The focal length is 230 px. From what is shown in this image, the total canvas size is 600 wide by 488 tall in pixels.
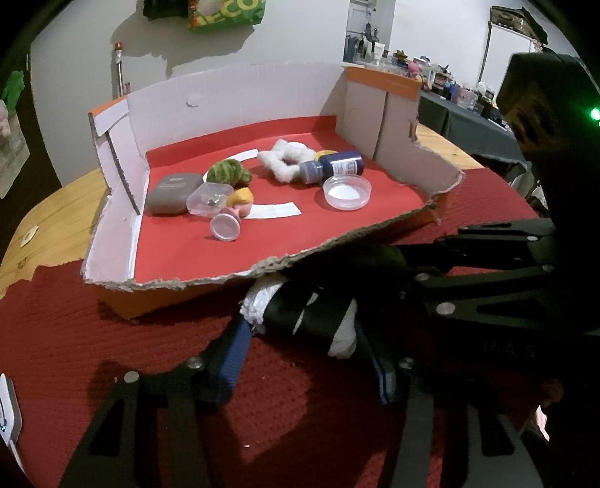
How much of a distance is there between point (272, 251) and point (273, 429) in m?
0.110

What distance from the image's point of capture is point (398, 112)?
19.0 centimetres

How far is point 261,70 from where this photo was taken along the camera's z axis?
19.8 centimetres

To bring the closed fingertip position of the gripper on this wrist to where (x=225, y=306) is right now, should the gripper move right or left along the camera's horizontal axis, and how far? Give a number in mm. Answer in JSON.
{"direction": "left", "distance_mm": 45}

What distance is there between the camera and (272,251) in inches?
6.08

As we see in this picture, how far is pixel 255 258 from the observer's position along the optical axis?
15.0cm

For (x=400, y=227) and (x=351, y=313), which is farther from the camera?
(x=400, y=227)

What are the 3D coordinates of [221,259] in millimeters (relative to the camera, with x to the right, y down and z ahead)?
(-52, 0, 149)

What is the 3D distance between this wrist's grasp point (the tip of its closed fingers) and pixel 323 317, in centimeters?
2.9

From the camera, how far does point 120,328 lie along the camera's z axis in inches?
4.47

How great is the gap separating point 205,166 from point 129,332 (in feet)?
0.626

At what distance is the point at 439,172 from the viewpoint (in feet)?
0.623

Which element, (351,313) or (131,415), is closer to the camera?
(131,415)

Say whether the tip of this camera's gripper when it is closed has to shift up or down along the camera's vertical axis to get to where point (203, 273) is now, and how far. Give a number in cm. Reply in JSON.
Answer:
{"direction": "up", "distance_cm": 2.6}

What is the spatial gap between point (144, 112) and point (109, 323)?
0.217 m

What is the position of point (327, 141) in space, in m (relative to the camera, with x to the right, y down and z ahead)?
(0.036, -0.155, 0.274)

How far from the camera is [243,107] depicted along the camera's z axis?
0.735 feet

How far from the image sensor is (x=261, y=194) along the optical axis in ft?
0.646

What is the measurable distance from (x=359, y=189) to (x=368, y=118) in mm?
116

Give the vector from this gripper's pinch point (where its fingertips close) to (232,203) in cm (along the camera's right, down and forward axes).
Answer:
(-5.1, -7.8, 3.6)

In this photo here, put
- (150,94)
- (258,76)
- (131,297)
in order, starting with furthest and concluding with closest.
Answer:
(258,76) → (150,94) → (131,297)

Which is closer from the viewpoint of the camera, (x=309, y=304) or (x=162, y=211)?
(x=309, y=304)

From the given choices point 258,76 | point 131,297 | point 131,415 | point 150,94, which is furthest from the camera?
point 258,76

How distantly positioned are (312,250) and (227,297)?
0.208 ft

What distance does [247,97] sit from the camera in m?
0.217

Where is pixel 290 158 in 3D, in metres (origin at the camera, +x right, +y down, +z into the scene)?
(-0.010, -0.104, 0.222)

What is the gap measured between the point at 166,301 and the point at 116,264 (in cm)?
5.5
